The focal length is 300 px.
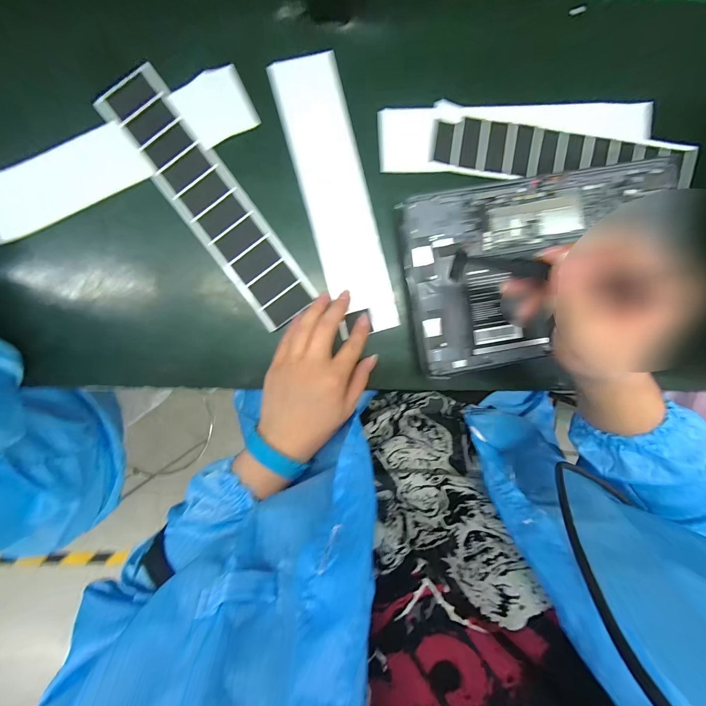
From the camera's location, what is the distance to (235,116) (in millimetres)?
287

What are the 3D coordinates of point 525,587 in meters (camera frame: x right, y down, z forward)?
(0.089, 0.121, 0.155)

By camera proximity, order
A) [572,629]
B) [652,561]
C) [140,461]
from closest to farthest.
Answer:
[572,629]
[652,561]
[140,461]

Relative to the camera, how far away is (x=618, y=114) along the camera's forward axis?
0.303m

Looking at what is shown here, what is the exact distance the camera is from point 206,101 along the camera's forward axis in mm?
283

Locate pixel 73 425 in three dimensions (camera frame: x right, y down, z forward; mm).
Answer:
(-470, 121, 506)

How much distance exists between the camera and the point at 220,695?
13.3 cm

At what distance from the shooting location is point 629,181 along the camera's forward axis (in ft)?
0.927

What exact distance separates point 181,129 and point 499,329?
36.4cm

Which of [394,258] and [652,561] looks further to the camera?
[394,258]

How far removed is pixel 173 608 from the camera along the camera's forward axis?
0.160 m

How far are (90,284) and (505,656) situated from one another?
0.416 metres

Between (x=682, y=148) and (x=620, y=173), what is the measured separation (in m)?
0.099

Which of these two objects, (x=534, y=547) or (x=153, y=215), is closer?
(x=534, y=547)

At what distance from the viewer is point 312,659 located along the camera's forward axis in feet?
0.420

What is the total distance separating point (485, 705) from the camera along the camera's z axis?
119 millimetres

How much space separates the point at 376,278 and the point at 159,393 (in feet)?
2.486

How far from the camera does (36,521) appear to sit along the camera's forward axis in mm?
512

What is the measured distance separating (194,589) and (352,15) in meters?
0.468

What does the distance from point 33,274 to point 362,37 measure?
39.1cm

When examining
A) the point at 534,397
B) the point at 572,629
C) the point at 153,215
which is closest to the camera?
the point at 572,629

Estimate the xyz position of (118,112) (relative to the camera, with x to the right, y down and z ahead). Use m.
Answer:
(-0.220, -0.225, 0.282)

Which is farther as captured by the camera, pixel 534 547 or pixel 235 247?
pixel 235 247
